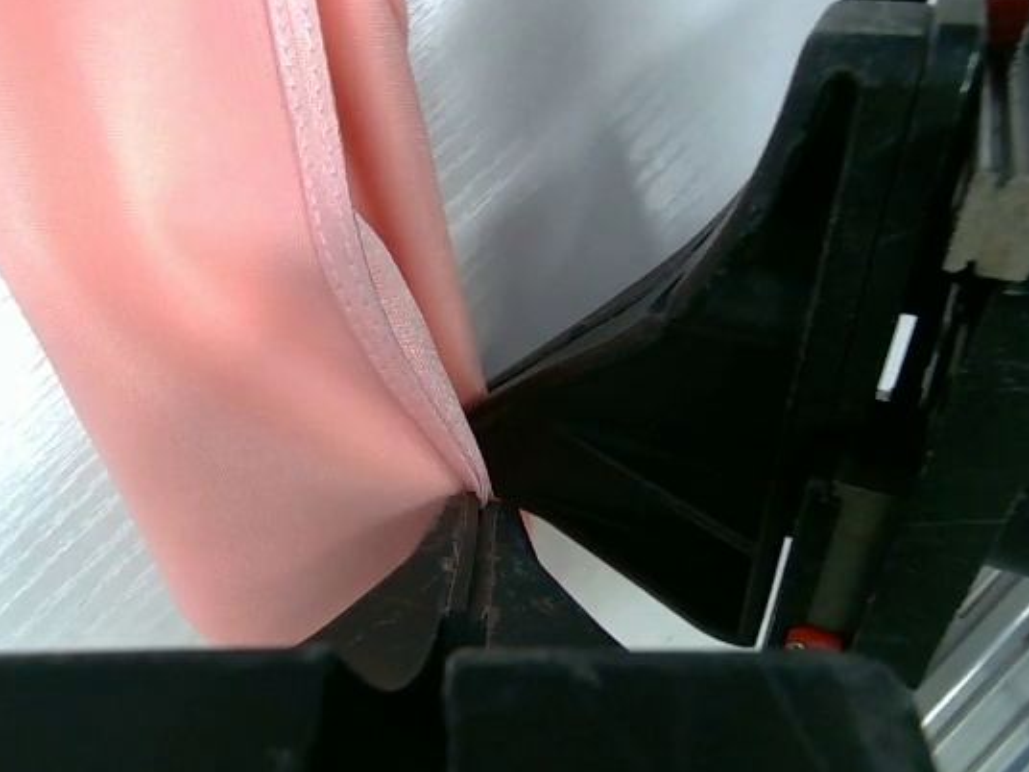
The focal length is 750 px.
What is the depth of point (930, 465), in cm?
8.7
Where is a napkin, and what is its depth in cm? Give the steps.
Position in the image: (183, 304)
Endpoints: (26, 315), (446, 229)
Size in the image = sqrt((446 - 26)**2 + (315 - 229)**2) = 429 px
Real size ~ 8.0 cm
Distance = focal length * real size / size in the image = 750 * 8.0 / 429 = 14.0 cm
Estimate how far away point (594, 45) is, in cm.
16.5
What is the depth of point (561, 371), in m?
0.134
